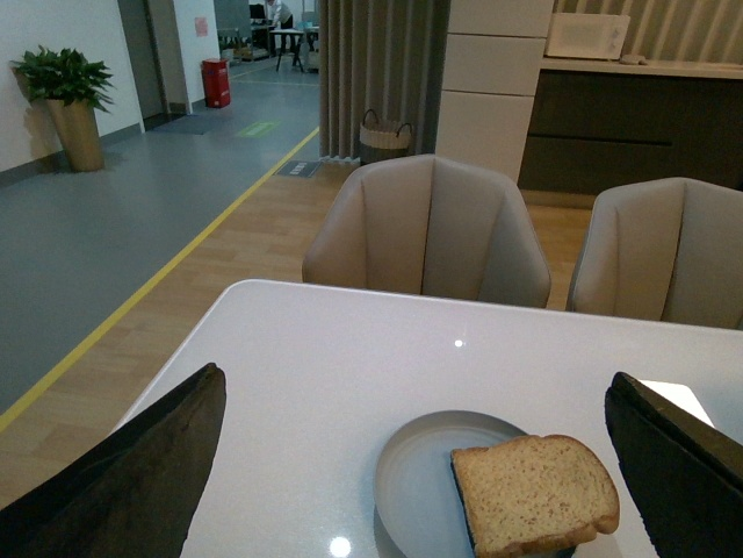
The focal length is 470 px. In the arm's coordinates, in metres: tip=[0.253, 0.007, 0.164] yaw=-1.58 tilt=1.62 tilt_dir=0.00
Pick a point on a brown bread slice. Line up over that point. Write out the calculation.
Brown bread slice: pixel (533, 494)
Where the gripper would land: below the image
Offset right in the image ≈ 0.154 m
Offset up in the image ≈ 0.216 m
Image right, in the arm's axes = (cos(yaw), sin(yaw)) = (cos(-1.58), sin(-1.58)) = (-0.009, -1.000)
Image up, in the arm's axes = (-sin(yaw), cos(yaw)) = (1.000, -0.009)
Move = offset right × image right + offset up × image up = 0.154 × (-0.009, -1.000) + 0.216 × (1.000, -0.009) = (0.215, -0.156) m
Target = tip + move = (0.253, 0.007) + (0.215, -0.156) = (0.468, -0.149) m
Length of the move = √(0.215² + (-0.156)²) = 0.266 m
Lined up before the move (within 0.02 m)? 0.266 ≥ 0.02, so no
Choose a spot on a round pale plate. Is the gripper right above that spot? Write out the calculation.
Round pale plate: pixel (412, 477)
Where the gripper would land: below the image
Offset right in the image ≈ 0.045 m
Offset up in the image ≈ 0.258 m
Image right, in the arm's axes = (cos(yaw), sin(yaw)) = (cos(-1.58), sin(-1.58)) = (-0.009, -1.000)
Image up, in the arm's axes = (-sin(yaw), cos(yaw)) = (1.000, -0.009)
Move = offset right × image right + offset up × image up = 0.045 × (-0.009, -1.000) + 0.258 × (1.000, -0.009) = (0.258, -0.047) m
Target = tip + move = (0.253, 0.007) + (0.258, -0.047) = (0.511, -0.040) m
Length of the move = √(0.258² + (-0.047)²) = 0.262 m
Lined up (within 0.02 m)? 0.262 ≥ 0.02, so no
